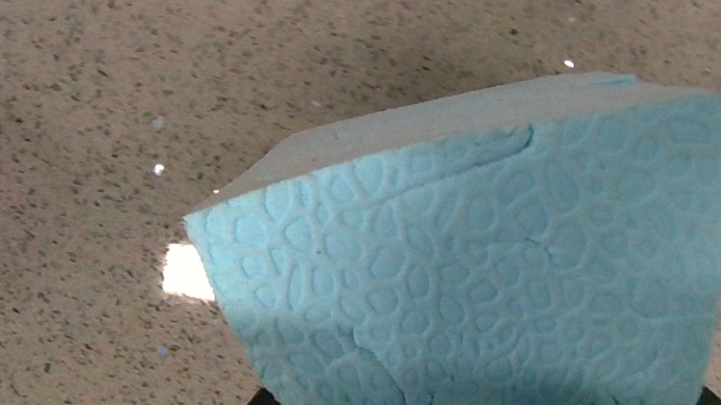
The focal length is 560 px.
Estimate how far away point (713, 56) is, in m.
0.231
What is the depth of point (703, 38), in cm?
22.9
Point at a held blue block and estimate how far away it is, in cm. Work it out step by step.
Position in the image: (487, 324)
Edges: (222, 310), (717, 310)
Size in the image = 717 - 222 = 495 px
Actual size ≈ 6.0 cm
Depth = focal length × actual size / size in the image = 560 × 6.0 / 495 = 6.8 cm
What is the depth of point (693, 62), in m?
0.230
